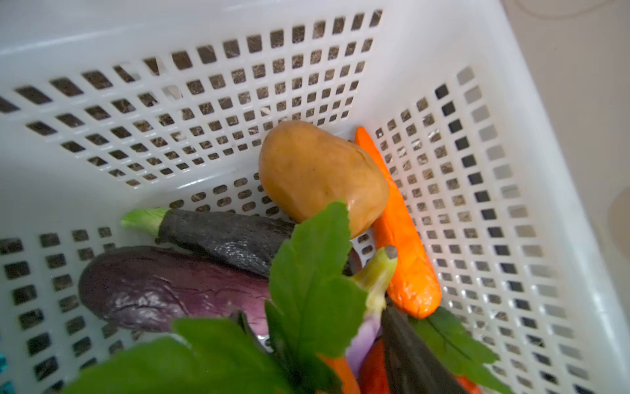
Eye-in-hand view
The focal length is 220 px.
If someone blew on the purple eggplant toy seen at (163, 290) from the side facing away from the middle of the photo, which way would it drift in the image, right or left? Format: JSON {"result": "right"}
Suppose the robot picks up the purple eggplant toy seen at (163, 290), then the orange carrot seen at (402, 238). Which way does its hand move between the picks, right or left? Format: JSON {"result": "right"}
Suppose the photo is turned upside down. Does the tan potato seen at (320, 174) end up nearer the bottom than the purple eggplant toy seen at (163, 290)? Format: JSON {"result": "yes"}
